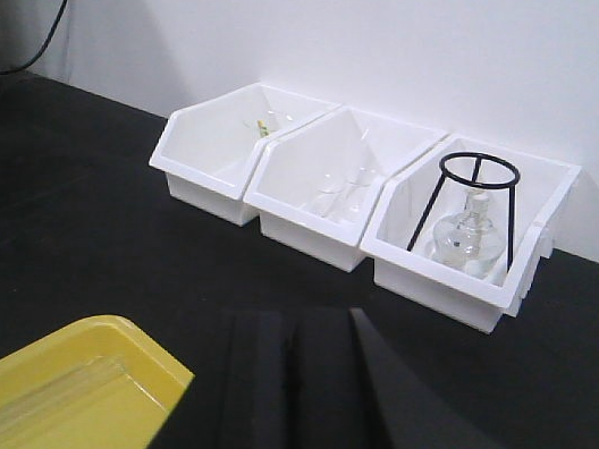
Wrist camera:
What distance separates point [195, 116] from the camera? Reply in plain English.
I'd say 76.2 centimetres.
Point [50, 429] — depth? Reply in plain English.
The camera is 44.8 centimetres from point [50, 429].
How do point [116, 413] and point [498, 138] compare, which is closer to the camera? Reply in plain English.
The closer one is point [116, 413].
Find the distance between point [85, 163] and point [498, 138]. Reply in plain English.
approx 59.2 centimetres
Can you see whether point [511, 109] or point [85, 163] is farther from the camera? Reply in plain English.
My answer is point [85, 163].
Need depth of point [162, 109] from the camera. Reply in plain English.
Approximately 102.6 centimetres.
